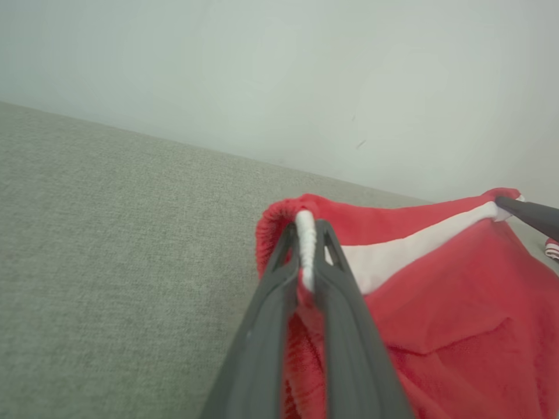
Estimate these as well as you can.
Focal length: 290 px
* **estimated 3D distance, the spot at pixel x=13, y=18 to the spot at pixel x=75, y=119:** 22.4 centimetres
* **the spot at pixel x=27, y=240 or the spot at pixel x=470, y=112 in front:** The spot at pixel x=27, y=240
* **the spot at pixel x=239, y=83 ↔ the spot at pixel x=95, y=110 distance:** 20.9 centimetres
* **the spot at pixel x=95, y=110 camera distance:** 42.6 centimetres
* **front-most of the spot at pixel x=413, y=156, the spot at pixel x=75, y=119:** The spot at pixel x=75, y=119
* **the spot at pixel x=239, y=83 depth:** 42.0 centimetres
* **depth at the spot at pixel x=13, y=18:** 35.4 centimetres
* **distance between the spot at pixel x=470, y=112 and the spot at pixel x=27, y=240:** 59.5 centimetres
